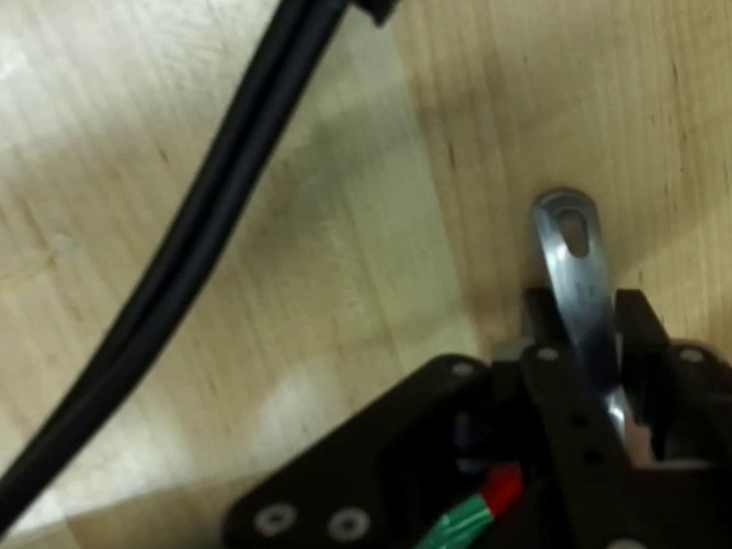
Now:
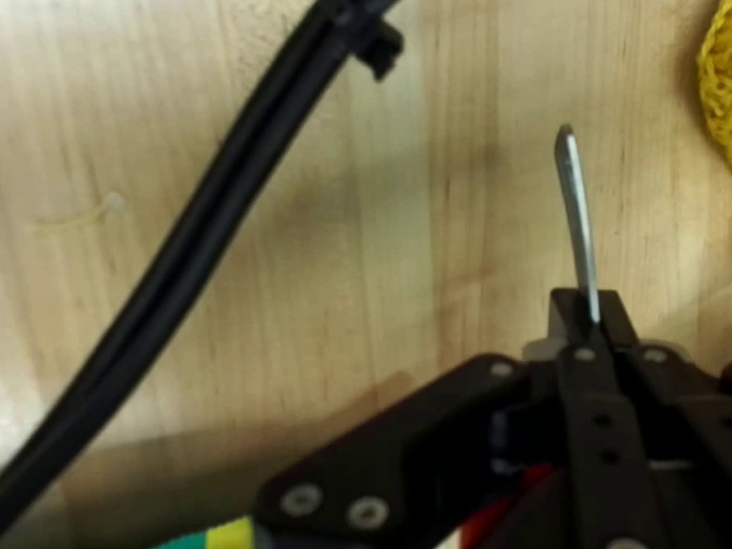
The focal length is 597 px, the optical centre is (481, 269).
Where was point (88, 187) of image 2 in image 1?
[29, 232]
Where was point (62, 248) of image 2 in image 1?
[18, 304]
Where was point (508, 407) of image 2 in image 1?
on the gripper
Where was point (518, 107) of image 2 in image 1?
[523, 40]
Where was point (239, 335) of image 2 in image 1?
[239, 365]
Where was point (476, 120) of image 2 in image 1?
[472, 66]
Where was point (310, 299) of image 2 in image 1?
[312, 312]
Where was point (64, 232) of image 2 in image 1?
[16, 286]
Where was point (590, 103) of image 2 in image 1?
[618, 15]
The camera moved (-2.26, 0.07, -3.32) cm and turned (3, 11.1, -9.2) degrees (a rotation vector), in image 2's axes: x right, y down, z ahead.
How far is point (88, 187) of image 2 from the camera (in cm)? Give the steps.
Same point in image 1: (29, 232)
Lens distortion: small
Corrected for the turn = (29, 232) rotated by (-3, -11.1, 9.2) degrees = (-171, 164)
Shift in x = -171 - 88 = -259 px
Pixels from centre = -171 - 481 = -652 px
Depth = (focal length × move right - pixels from centre × move ahead) / shift = (597 × (-2.26) - (-652) × (-3.32)) / (-259) = (-1349.22 - 2164.64) / (-259) = -3513.86 / (-259) = 13.6 cm
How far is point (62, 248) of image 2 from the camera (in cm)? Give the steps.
Same point in image 1: (18, 304)
Lens distortion: small
Corrected for the turn = (18, 304) rotated by (-3, -11.1, 9.2) degrees = (-206, 245)
Shift in x = -206 - 62 = -268 px
Pixels from centre = -206 - 481 = -687 px
Depth = (focal length × move right - pixels from centre × move ahead) / shift = (597 × (-2.26) - (-687) × (-3.32)) / (-268) = (-1349.22 - 2280.84) / (-268) = -3630.06 / (-268) = 13.5 cm
